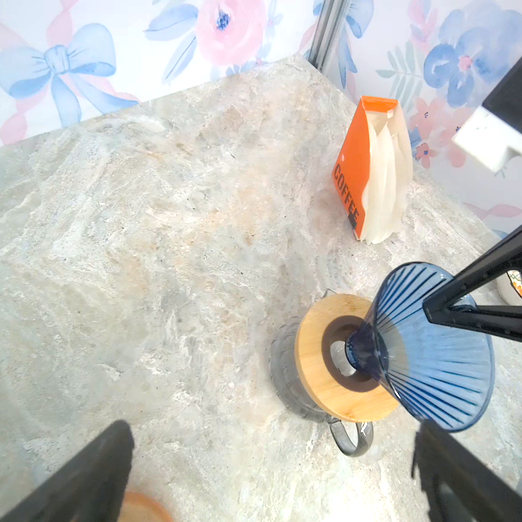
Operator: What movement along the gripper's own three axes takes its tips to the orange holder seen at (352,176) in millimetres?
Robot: right 118, up 5, forward 376
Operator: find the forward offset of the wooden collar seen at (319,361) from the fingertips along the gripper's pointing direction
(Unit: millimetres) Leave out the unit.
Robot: 120
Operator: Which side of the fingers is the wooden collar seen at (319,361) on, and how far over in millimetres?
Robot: right 39
